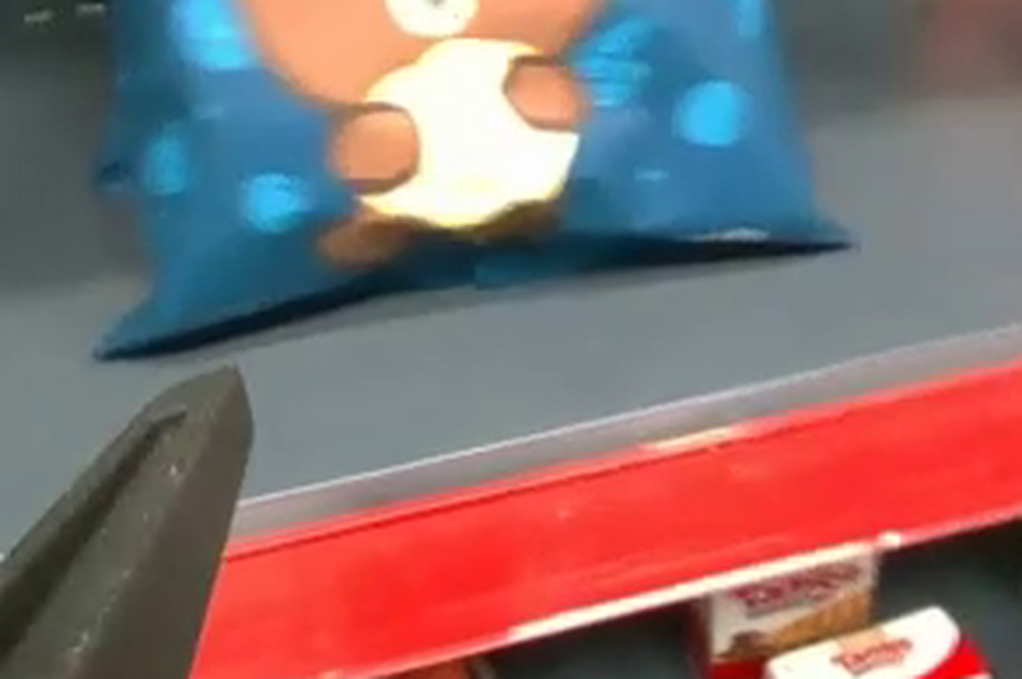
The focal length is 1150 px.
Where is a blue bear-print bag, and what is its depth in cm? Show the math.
Location: (453, 92)
Edge pixels: (118, 83), (774, 35)
Span in pixels = √((774 − 118)² + (83 − 35)²) = 658 px
Real span ≈ 16.7 cm
Distance = focal length × real span ÷ span in pixels = 1150 × 16.7 ÷ 658 = 29.2 cm
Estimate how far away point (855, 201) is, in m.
0.34
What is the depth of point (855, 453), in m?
0.29
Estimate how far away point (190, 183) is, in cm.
28.0
